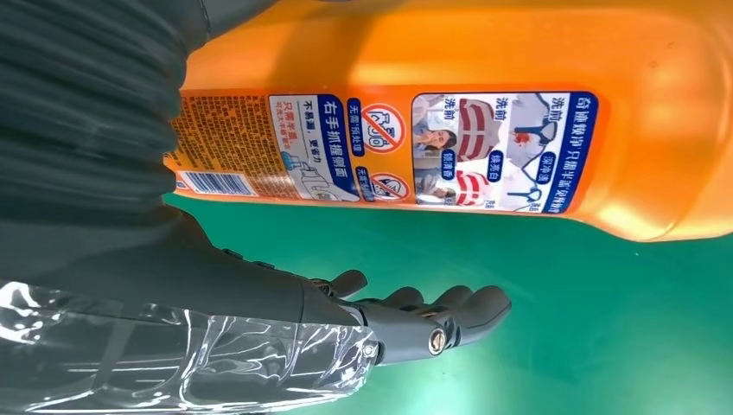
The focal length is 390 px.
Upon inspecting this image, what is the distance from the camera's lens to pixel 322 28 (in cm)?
11.2

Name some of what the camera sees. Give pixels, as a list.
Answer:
- bottle (450, 47)
- label (389, 148)

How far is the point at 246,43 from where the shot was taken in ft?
0.39

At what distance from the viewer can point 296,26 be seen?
11.4cm
